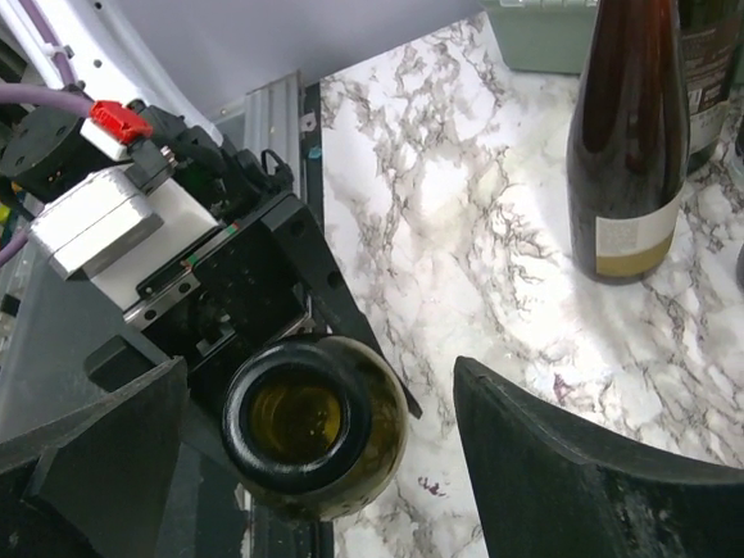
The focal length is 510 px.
Within the frame, could more equal-width items be lined up side by side to the right of the label seen at [633, 245] than to its left?
No
If a loop walks image rows from top to bottom, which of the wine bottle seen at [710, 14] or the label seen at [633, 245] does it hit last?
The label
Would at least one of these be false in the camera view: 'the label seen at [633, 245] is right of the gripper', 'the gripper is left of the label seen at [633, 245]'?
No
